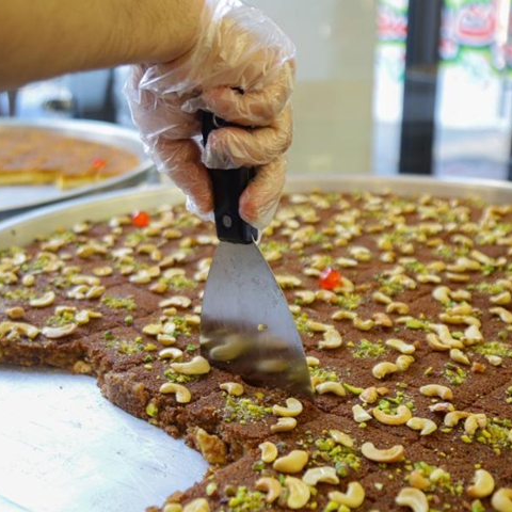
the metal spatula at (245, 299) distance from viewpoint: 876 mm
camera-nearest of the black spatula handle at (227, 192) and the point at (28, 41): the point at (28, 41)
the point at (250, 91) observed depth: 799 mm
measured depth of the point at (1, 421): 866 mm
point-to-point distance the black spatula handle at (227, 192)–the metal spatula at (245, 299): 94 mm
